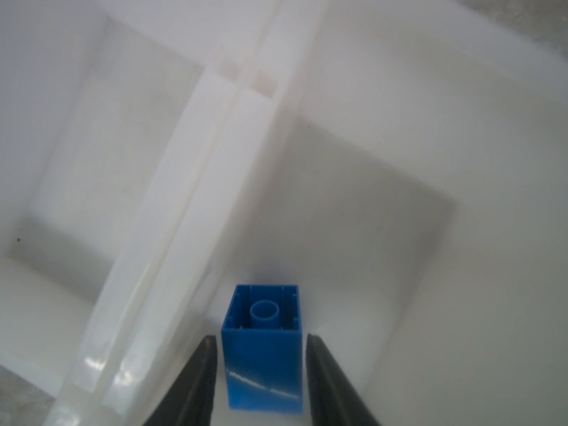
depth of the blue brick located at column 262, row 354 ... 3.7 inches
nearer of point column 358, row 161 and point column 517, row 66 ... Point column 517, row 66
point column 129, row 166 depth estimate ... 5.1 inches
point column 179, row 59 depth ... 5.1 inches
distance point column 277, row 255 to the blue brick located at column 262, row 354 ... 2.0 inches
distance camera to point column 405, row 349 ... 5.1 inches
point column 277, row 255 camera depth ... 5.3 inches
